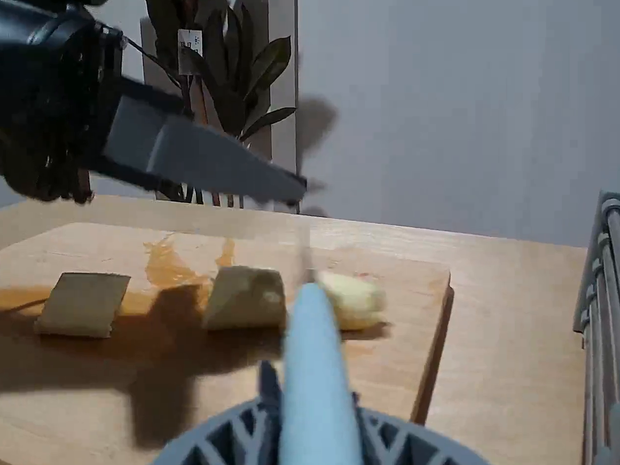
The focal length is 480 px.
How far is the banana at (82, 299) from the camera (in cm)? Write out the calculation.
Physical size: about 3.4 cm
Edge pixels: (80, 337), (85, 272)
Apparent size = sqrt((85 - 80)^2 + (337 - 272)^2) = 65 px
Depth = focal length * physical size / apparent size = 480 * 3.4 / 65 = 25.1 cm
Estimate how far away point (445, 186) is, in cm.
157.1
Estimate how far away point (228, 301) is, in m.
0.24
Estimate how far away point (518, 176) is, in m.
1.47
